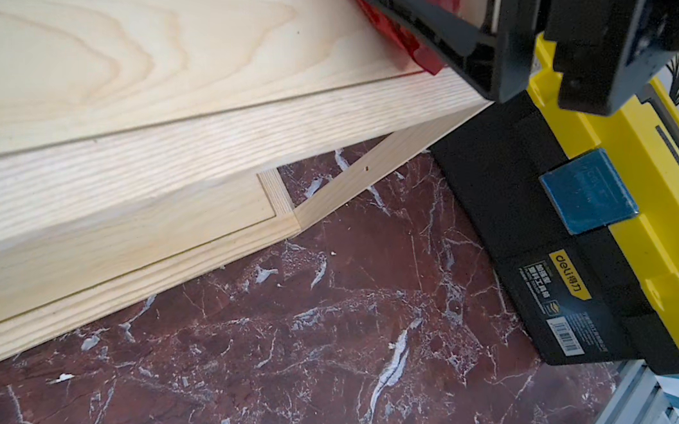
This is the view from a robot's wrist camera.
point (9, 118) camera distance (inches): 3.8
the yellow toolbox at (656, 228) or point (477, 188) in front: yellow toolbox at (656, 228)
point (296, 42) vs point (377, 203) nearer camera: point (296, 42)
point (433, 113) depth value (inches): 8.5
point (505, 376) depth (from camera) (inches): 21.1
